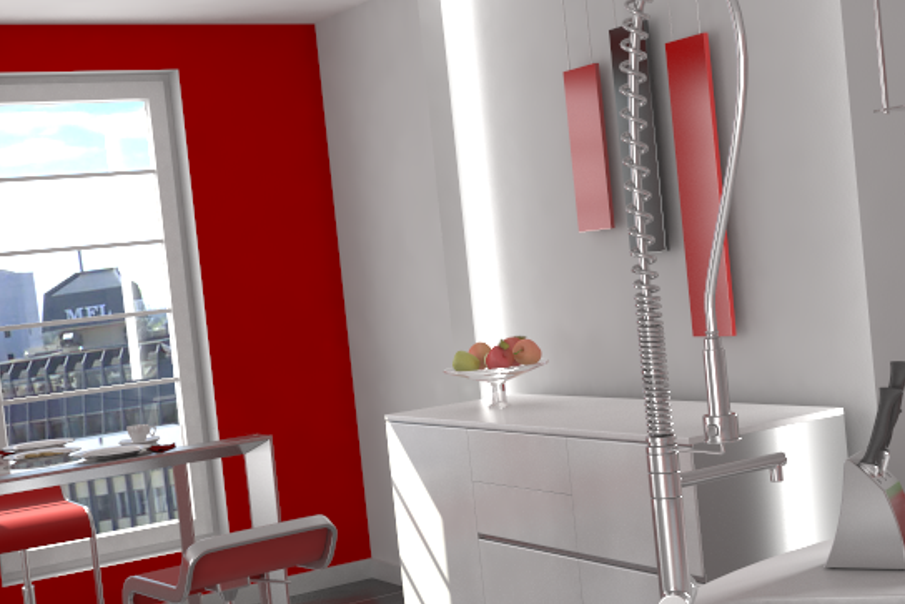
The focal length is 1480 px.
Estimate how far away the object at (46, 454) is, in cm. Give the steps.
Edges: (3, 457), (80, 452)
Actual size ≈ 21.8 cm
Size in pixels = √((80 - 3)² + (457 - 452)²) = 77 px
Distance from the camera = focal length · actual size / size in pixels = 1480 · 21.8 / 77 = 419.0 cm
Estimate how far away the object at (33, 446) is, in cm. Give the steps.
Edges: (0, 451), (77, 446)
Actual size ≈ 23.8 cm
Size in pixels = √((77 - 0)² + (451 - 446)²) = 77 px
Distance from the camera = focal length · actual size / size in pixels = 1480 · 23.8 / 77 = 457.5 cm
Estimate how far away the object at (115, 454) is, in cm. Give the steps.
Edges: (80, 457), (151, 446)
Actual size ≈ 19.7 cm
Size in pixels = √((151 - 80)² + (457 - 446)²) = 72 px
Distance from the camera = focal length · actual size / size in pixels = 1480 · 19.7 / 72 = 404.9 cm
